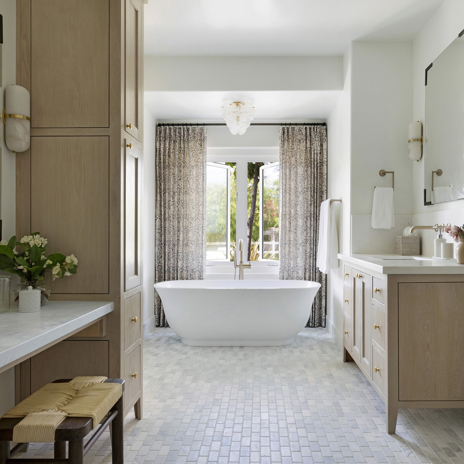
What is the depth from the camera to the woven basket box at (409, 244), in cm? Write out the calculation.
Edge pixels: (395, 245), (420, 245)
Actual span across the view ≈ 20.0 cm
Apparent span = 420 − 395 = 25 px
Focal length ≈ 400 px
Depth = focal length × actual span / apparent span = 400 × 20.0 / 25 = 320.0 cm
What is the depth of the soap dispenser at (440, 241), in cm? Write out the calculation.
Edge pixels: (440, 225), (440, 257)
Actual span across the view ≈ 22.0 cm
Apparent span = 257 − 225 = 32 px
Depth = focal length × actual span / apparent span = 400 × 22.0 / 32 = 275.0 cm
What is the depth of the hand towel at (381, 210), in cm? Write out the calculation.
Edge pixels: (383, 187), (383, 229)
Actual span across the view ≈ 35.2 cm
Apparent span = 229 − 187 = 42 px
Depth = focal length × actual span / apparent span = 400 × 35.2 / 42 = 335.2 cm
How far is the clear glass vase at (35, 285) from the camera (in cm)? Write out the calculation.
Edge pixels: (13, 292), (50, 292)
Actual span across the view ≈ 17.4 cm
Apparent span = 50 − 13 = 37 px
Depth = focal length × actual span / apparent span = 400 × 17.4 / 37 = 188.1 cm
